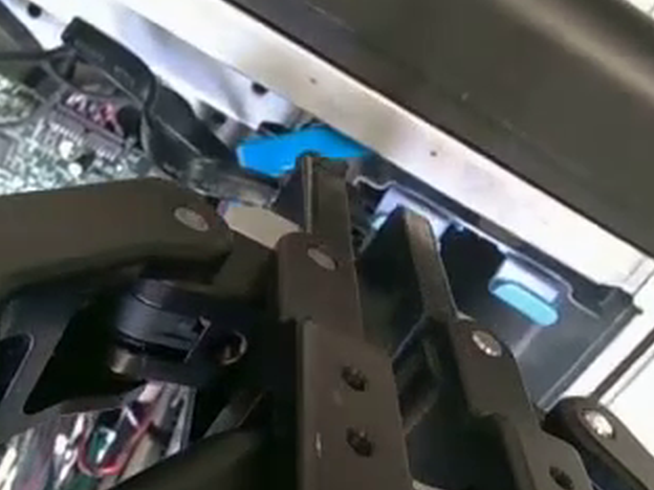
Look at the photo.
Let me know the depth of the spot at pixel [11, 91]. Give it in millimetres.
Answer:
331 millimetres.
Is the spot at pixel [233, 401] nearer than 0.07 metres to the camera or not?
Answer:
No.
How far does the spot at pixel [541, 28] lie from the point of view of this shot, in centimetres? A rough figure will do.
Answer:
16 centimetres.
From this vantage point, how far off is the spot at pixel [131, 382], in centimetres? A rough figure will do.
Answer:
11 centimetres.
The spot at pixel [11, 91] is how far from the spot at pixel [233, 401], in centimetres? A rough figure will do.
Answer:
26 centimetres.
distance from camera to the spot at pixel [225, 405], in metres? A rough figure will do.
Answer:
0.11 metres.
